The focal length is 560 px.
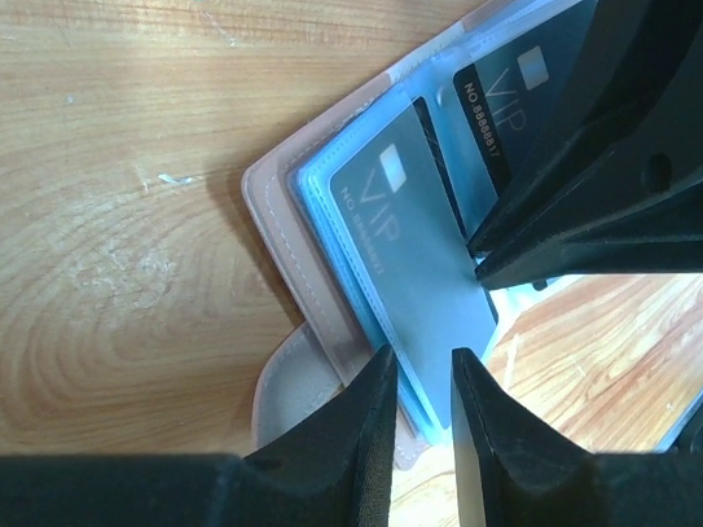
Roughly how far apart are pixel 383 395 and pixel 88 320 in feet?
0.192

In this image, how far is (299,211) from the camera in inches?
5.14

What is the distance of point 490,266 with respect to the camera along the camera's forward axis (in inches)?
6.75

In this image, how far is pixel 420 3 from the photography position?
0.169 meters

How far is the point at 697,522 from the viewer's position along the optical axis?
1.12 inches

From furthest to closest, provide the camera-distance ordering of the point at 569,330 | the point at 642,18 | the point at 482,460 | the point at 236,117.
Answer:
the point at 569,330 → the point at 236,117 → the point at 642,18 → the point at 482,460

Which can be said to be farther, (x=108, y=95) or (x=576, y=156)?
(x=576, y=156)

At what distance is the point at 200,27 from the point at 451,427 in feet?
0.410

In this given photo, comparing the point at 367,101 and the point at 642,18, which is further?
the point at 367,101

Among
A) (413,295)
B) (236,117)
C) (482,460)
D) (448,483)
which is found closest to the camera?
(482,460)

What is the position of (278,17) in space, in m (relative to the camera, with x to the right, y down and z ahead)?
(-0.017, -0.058, 0.138)

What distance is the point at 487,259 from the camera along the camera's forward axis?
17.2 cm

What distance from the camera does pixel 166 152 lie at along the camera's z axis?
12.2 cm

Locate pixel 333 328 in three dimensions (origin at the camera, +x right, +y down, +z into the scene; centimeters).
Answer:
(-0.4, 1.7, 14.6)

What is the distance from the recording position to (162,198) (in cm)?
12.2

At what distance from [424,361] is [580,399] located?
0.447 feet

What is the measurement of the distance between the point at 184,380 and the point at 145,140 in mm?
51

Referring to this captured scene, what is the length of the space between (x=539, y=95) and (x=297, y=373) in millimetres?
113

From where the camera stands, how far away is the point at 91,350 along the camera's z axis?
0.115m

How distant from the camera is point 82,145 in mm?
113

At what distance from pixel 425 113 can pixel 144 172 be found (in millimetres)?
79

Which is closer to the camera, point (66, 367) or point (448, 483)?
point (66, 367)

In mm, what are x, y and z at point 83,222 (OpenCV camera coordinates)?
(-50, -8, 113)
